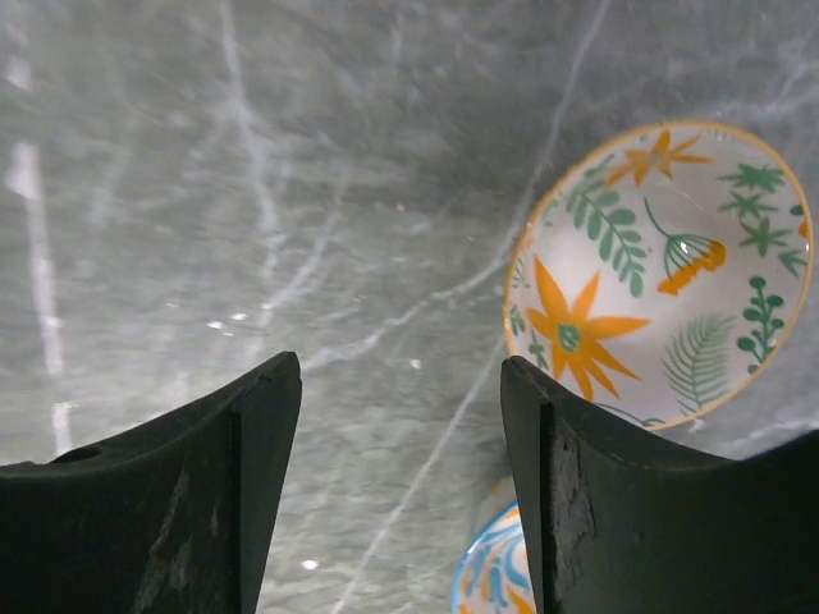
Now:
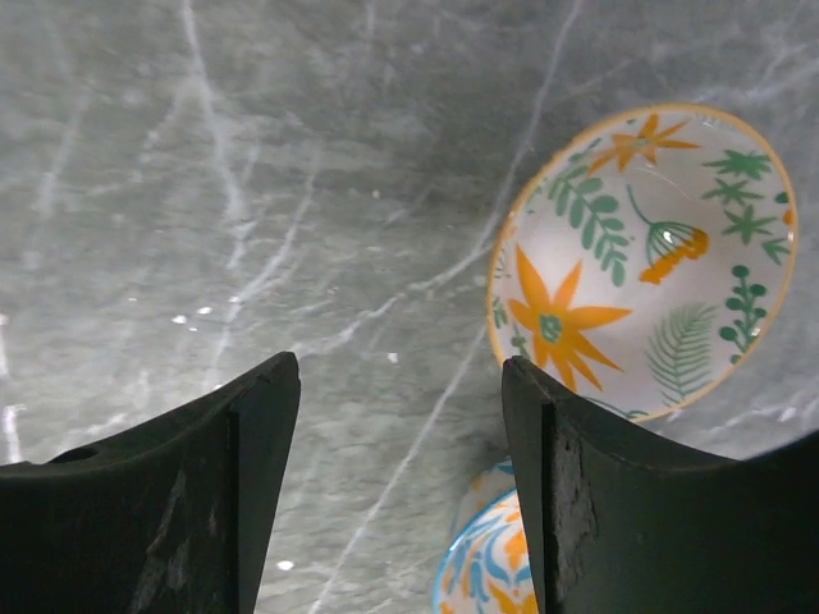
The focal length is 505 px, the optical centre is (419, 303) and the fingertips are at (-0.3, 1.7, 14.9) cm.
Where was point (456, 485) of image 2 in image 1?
[476, 490]
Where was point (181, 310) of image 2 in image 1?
[217, 316]
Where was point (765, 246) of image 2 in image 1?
[782, 257]
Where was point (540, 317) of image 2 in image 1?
[559, 327]
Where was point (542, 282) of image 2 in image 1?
[561, 292]
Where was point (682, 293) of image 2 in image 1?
[700, 304]
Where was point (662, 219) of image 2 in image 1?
[679, 231]
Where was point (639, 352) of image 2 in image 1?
[657, 361]
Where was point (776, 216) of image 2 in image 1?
[791, 228]
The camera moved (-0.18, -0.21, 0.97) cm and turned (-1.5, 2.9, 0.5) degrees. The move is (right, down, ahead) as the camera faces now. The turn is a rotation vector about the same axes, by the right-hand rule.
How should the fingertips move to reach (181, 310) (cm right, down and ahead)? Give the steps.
Match in image 1: (217, 316)
Lens distortion: small
Corrected for the turn = (217, 316) rotated by (1.5, -2.9, -0.5) degrees = (187, 305)
Shift in x = 187 - 181 = 6 px, too small to triangulate
Depth by eye ~ 21.1 cm
Right of the camera = (x - centre x) * depth / focal length = (181 - 419) * 21.1 / 505 = -9.9 cm
Down from the camera = (y - centre y) * depth / focal length = (310 - 303) * 21.1 / 505 = 0.3 cm
Offset = (right, down, depth) - fingertips = (-9.9, 0.3, 21.1) - (-0.3, 1.7, 14.9) = (-9.6, -1.4, 6.2) cm
Would the fingertips close on that exact spot? no
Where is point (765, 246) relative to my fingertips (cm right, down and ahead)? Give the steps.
Match in image 1: (782, 257)
Lens distortion: small
Corrected for the turn = (782, 257) rotated by (1.5, -2.9, -0.5) degrees = (745, 242)
Shift in x = 745 - 765 = -20 px
Pixels from centre = 745 - 419 = 326 px
Depth = (focal length * move right - pixels from centre * move ahead) / shift = (505 * (-0.18) - 326 * 0.97) / (-20) = (-90.9 - 316.22) / (-20) = -407.12 / (-20) = 20.4 cm
Right of the camera ~ 14.2 cm
Down from the camera ~ -2.3 cm
Offset = (right, down, depth) - fingertips = (14.2, -2.3, 20.4) - (-0.3, 1.7, 14.9) = (14.5, -4.0, 5.5) cm
Would the fingertips close on that exact spot? no
